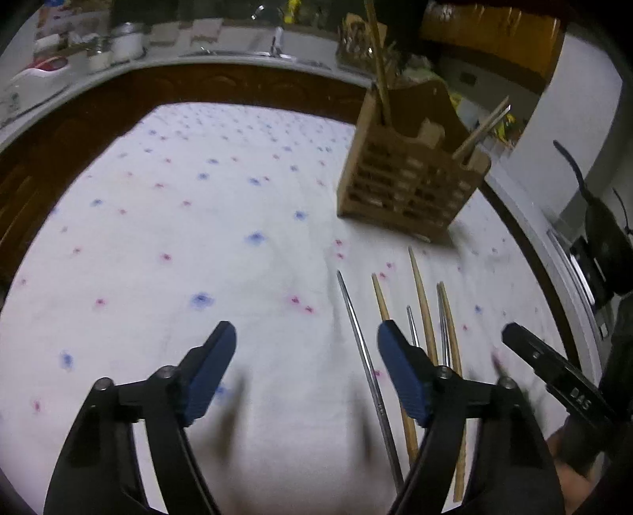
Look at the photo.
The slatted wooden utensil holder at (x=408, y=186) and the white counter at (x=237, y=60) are 113.9 cm apart.
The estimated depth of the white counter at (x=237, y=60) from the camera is 83.5 cm.
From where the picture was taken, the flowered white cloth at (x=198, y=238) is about 21.0 cm away.
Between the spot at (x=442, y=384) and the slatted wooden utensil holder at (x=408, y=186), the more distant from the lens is the slatted wooden utensil holder at (x=408, y=186).
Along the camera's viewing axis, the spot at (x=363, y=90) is 99.4 cm out.
